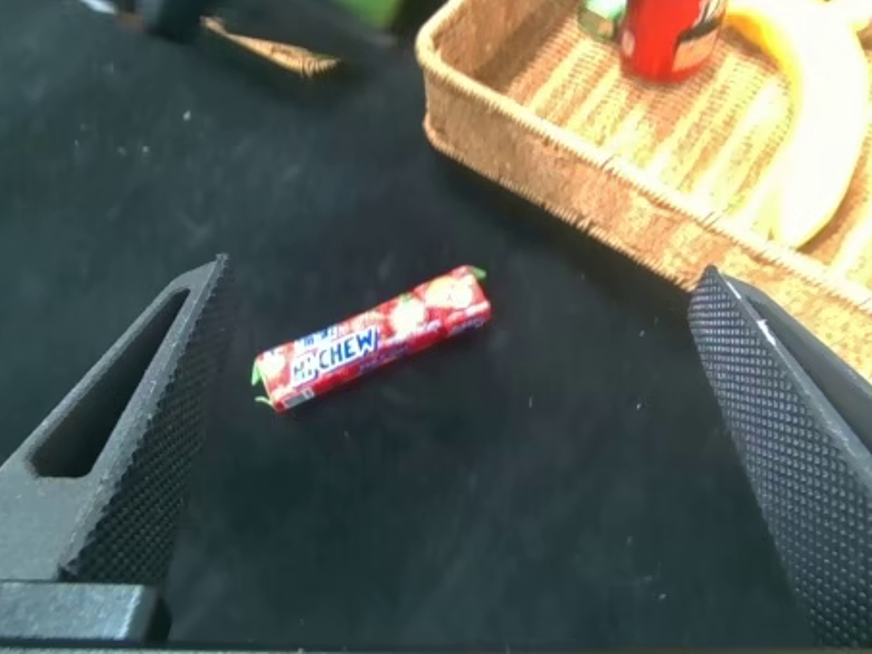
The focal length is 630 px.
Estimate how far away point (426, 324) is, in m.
0.33
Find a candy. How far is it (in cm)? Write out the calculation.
Pixel: (308, 366)
Opposite edges: (264, 385), (481, 291)
Size in pixels = sqrt((481 - 264)^2 + (385 - 291)^2) = 236 px
Physical size ≈ 12.5 cm
Distance from the camera = focal length * physical size / size in pixels = 630 * 12.5 / 236 = 33.4 cm
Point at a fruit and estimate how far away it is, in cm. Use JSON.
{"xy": [778, 16], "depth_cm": 37.6}
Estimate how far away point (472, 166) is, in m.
0.40
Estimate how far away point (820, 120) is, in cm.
33.4
